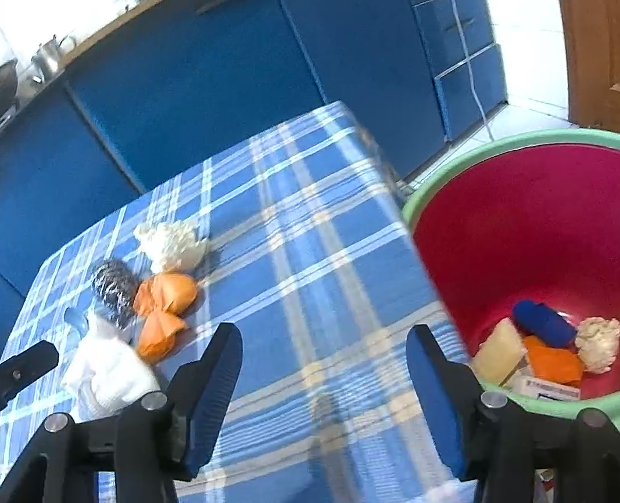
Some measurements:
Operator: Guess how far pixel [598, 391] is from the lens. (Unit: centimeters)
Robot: 27.4 cm
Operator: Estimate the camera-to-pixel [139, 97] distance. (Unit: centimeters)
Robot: 59.0 cm
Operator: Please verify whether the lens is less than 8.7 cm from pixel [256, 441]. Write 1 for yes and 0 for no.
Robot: 0
